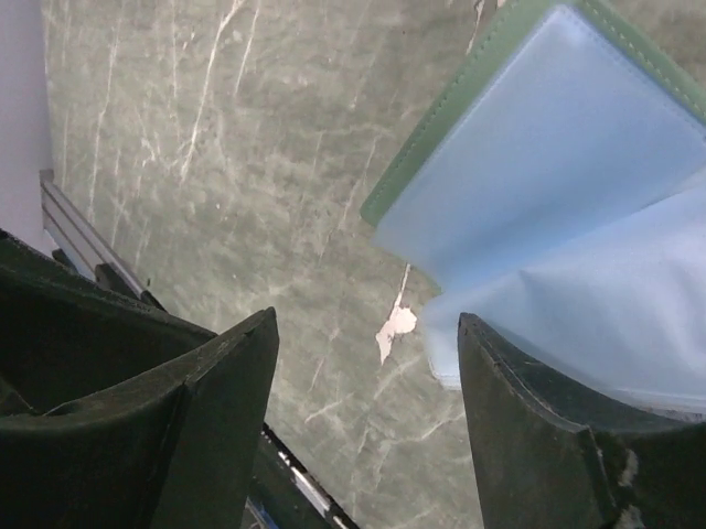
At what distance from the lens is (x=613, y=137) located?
0.123 m

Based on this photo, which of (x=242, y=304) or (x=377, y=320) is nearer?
(x=377, y=320)

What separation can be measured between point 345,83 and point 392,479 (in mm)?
184

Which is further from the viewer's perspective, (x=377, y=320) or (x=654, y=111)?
(x=377, y=320)

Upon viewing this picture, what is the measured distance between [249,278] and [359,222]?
0.339 feet

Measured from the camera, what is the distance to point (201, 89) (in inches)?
11.44

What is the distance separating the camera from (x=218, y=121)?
28.3 cm

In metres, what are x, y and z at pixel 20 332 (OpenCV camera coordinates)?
(-0.101, 0.021, 0.151)

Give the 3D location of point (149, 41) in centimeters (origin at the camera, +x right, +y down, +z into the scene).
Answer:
(-13.7, -15.1, 32.9)

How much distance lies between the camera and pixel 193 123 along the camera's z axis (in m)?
0.306

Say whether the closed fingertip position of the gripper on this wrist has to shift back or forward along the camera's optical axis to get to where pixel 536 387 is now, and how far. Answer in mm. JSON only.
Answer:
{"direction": "back", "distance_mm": 65}

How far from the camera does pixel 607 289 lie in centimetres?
12.2

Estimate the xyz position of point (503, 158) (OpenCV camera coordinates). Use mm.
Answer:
(46, -32, 142)

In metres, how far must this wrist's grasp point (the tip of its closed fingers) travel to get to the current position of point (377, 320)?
0.067

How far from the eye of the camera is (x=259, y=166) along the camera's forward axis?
26.2 centimetres

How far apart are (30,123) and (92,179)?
144 millimetres

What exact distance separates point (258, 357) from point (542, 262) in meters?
0.085

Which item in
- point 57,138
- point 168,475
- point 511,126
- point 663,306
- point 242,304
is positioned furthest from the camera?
point 57,138

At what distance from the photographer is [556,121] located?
129mm

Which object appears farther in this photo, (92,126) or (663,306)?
(92,126)

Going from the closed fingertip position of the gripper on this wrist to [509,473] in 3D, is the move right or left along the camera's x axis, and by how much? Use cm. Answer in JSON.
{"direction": "right", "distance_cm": 2.5}

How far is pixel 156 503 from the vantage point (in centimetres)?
7.4

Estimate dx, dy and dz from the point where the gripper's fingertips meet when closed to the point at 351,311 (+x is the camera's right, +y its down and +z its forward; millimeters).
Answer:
(-4, 4, 79)

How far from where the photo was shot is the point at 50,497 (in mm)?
56

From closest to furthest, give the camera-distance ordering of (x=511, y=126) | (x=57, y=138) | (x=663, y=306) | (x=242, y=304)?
(x=663, y=306), (x=511, y=126), (x=242, y=304), (x=57, y=138)

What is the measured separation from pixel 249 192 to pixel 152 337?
13.6 cm

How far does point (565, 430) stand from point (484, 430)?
49 mm
